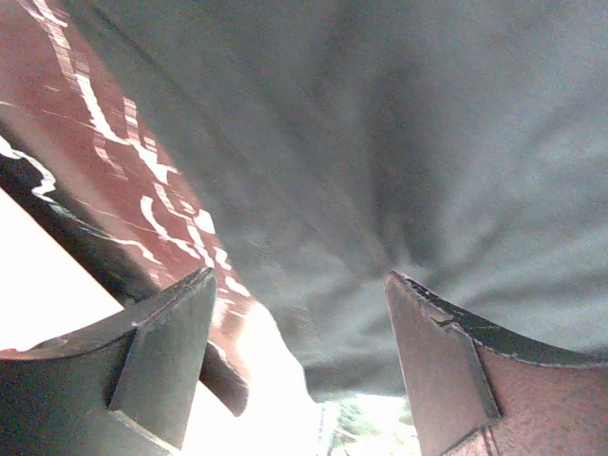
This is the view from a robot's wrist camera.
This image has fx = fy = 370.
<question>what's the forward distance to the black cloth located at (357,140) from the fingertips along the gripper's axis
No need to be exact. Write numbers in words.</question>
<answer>Thirty-nine millimetres.</answer>
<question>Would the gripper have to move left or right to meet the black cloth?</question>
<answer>Right.</answer>
